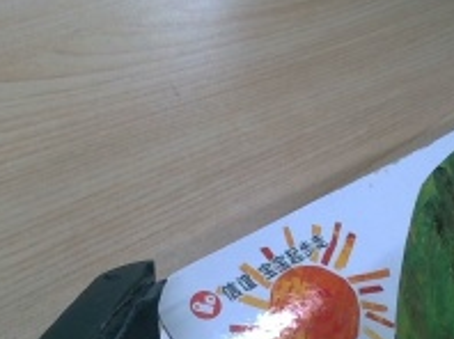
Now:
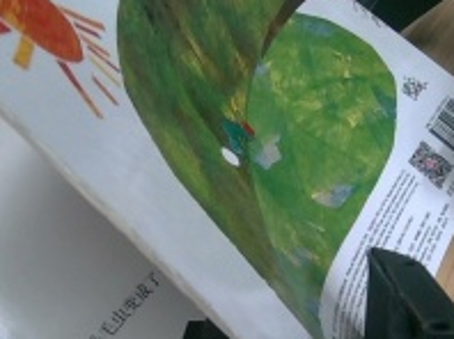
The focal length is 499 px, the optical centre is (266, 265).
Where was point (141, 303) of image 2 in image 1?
out of view
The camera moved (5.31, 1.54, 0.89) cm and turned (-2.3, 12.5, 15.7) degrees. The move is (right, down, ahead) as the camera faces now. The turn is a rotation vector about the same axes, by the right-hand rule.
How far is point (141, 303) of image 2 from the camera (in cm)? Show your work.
Same point in image 1: out of view, so can't triangulate
Estimated depth ≈ 14.1 cm
